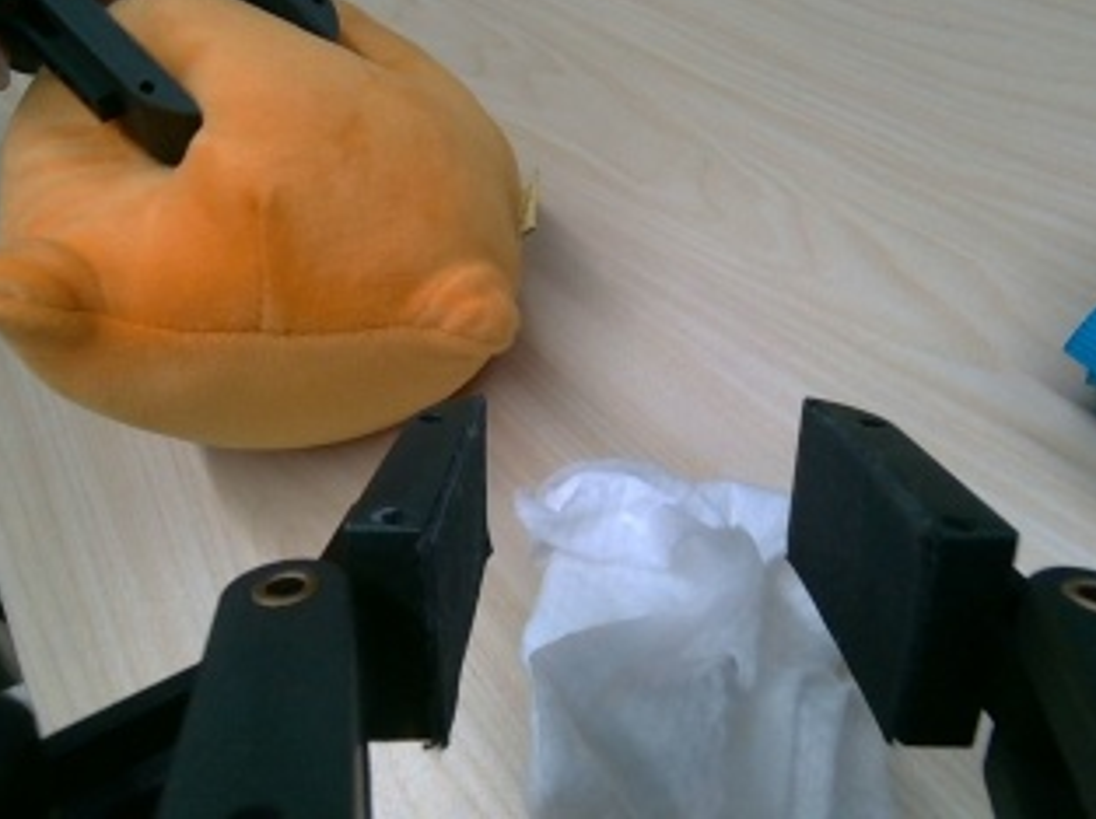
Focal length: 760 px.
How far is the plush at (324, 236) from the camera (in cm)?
17.2
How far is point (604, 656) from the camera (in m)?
0.13
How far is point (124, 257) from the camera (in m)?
0.15
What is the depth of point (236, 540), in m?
0.20
